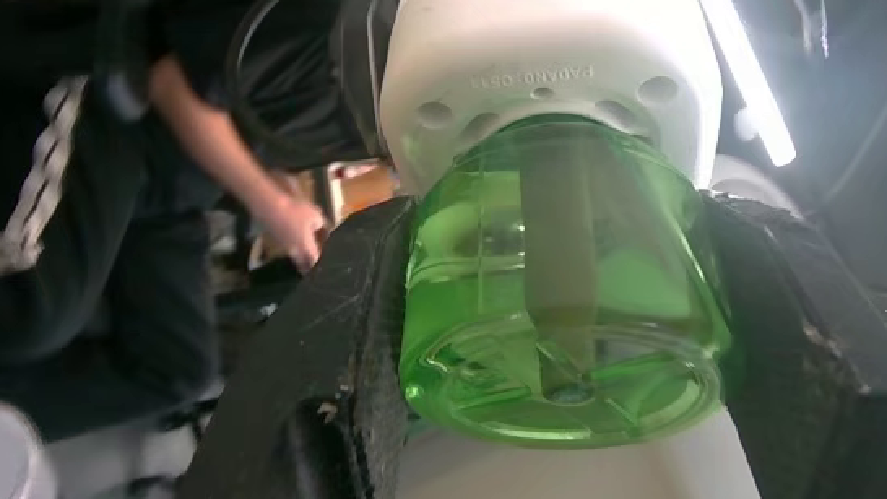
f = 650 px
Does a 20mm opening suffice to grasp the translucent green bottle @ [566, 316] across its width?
no
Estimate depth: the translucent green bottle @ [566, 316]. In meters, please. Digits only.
0.069
